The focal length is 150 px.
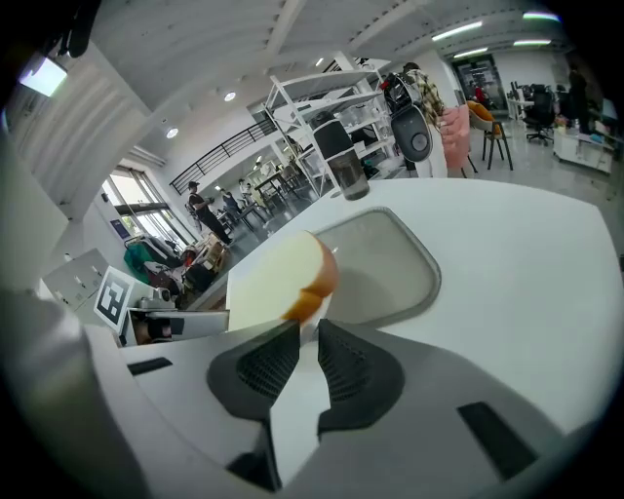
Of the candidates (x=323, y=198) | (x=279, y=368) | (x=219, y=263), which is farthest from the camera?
(x=219, y=263)

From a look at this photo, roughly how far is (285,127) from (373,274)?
2343 mm

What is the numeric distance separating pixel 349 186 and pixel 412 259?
0.970 feet

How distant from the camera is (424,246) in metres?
0.18

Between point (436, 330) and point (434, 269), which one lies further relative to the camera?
point (434, 269)

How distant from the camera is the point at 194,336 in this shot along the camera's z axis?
0.13 meters

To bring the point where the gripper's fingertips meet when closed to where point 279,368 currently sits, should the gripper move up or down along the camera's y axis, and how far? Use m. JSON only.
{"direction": "down", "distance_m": 0.026}

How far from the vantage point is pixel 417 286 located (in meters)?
0.14

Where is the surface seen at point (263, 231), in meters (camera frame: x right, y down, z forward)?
(-0.911, -0.312, 2.676)

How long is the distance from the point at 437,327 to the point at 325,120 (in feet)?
1.46

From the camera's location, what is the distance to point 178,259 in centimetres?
241.8

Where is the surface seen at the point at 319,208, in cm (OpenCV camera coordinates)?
(2.5, -14.6, 52.4)

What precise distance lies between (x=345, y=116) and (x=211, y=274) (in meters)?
3.21

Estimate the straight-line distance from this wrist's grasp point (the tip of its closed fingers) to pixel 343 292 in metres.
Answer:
0.10

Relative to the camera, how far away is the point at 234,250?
108.86 inches

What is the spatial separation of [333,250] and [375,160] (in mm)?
3214

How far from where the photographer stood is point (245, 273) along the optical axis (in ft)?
1.43

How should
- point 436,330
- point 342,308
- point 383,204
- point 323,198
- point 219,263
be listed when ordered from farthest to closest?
point 219,263
point 323,198
point 383,204
point 342,308
point 436,330

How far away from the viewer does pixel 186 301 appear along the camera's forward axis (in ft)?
6.69

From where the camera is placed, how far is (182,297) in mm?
2126

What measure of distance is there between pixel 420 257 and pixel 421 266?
1.5 centimetres

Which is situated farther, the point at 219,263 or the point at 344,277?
the point at 219,263

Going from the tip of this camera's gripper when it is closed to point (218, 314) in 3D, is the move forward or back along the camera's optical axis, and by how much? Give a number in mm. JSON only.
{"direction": "forward", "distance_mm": 46}

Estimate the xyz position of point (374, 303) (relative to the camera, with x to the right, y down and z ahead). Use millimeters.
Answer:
(73, 65, 160)

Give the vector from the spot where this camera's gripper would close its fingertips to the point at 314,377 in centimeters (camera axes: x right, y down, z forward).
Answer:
(0.9, 9.1, 2.7)

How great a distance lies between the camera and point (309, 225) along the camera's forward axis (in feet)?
1.46
